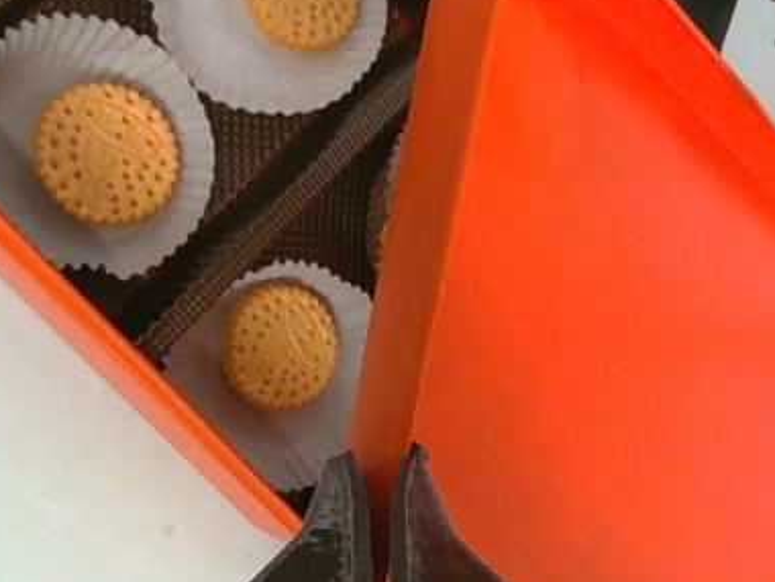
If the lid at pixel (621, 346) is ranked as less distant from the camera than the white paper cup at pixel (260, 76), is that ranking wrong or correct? correct
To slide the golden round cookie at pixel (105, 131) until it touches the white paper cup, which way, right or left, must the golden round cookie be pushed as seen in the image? right
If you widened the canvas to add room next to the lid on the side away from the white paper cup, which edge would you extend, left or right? right
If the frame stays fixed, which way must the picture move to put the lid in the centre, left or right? left
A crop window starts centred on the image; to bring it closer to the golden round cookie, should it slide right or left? left
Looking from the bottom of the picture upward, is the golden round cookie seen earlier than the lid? no
